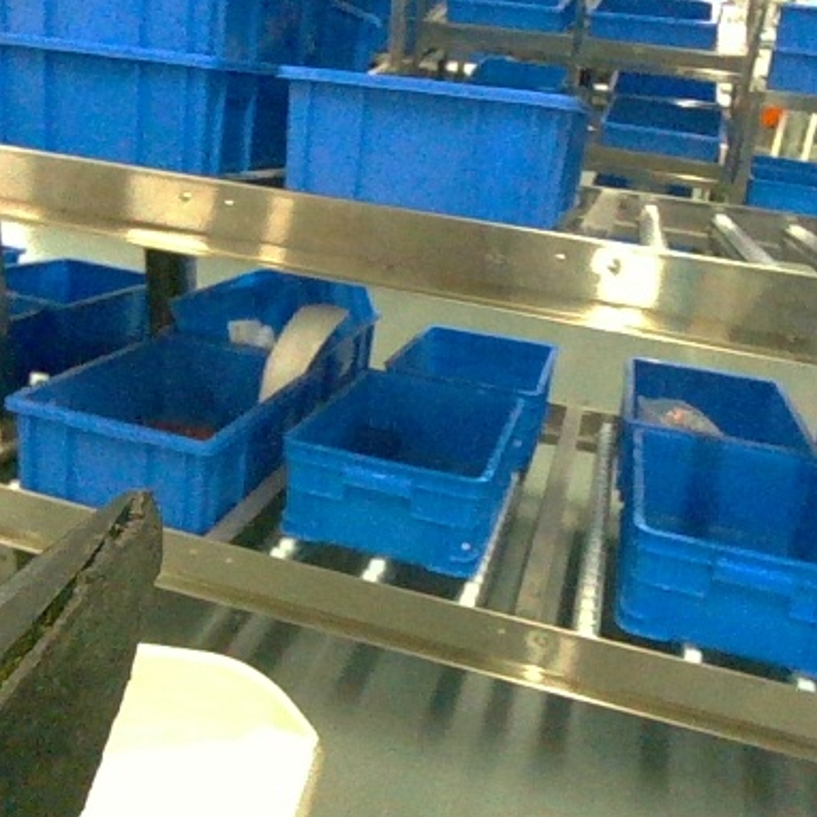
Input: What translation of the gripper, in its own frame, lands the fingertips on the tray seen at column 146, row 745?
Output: left by 9.4 centimeters, down by 17.7 centimeters, forward by 8.8 centimeters
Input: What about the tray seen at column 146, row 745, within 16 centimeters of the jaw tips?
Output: nope
